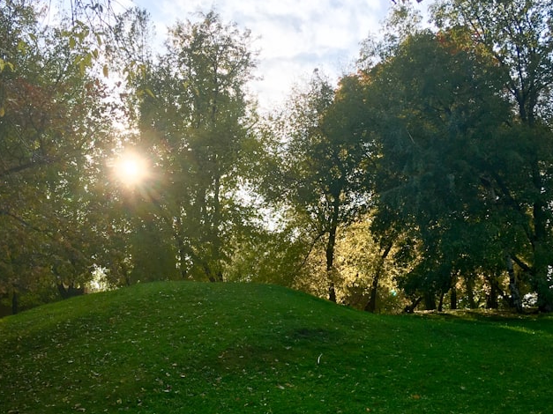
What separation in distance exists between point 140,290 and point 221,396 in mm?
11391

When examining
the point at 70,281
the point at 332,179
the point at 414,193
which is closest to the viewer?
the point at 70,281

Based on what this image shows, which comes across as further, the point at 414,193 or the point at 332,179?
the point at 332,179

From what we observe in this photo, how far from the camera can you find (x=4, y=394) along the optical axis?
13.4 metres

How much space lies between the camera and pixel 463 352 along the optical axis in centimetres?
1644

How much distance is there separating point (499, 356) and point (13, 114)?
15.0 m

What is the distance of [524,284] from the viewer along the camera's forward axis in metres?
26.6

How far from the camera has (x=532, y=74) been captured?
27.7 metres

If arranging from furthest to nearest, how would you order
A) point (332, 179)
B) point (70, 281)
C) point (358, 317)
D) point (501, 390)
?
1. point (332, 179)
2. point (358, 317)
3. point (70, 281)
4. point (501, 390)

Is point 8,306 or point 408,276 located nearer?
point 408,276

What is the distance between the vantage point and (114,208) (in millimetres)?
17006

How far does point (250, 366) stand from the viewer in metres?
14.6

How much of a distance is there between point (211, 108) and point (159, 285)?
16639 millimetres

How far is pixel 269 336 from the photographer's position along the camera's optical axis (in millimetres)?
16888

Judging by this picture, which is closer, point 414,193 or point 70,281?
point 70,281

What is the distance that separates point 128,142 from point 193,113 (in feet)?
23.7

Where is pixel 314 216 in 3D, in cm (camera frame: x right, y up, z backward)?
(250, -64, -3729)

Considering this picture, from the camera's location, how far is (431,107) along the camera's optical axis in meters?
26.9

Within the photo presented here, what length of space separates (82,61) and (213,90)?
32.0 m

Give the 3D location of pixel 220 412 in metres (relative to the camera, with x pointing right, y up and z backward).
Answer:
(-1.16, -4.31, -11.44)

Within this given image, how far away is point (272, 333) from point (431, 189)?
11.3 metres

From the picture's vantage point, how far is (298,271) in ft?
121

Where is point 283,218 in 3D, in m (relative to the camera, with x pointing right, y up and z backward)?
(0.46, -0.83, -38.01)
